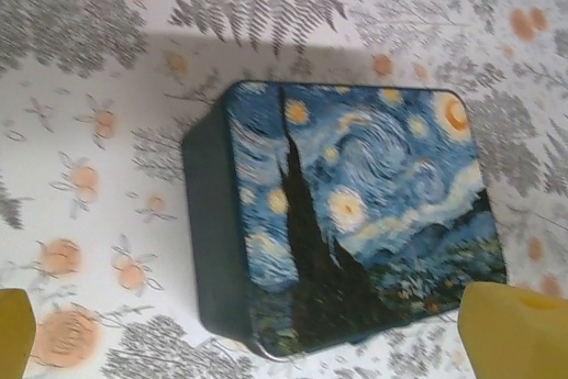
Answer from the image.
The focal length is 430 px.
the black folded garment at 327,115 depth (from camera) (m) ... not found
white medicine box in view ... NO
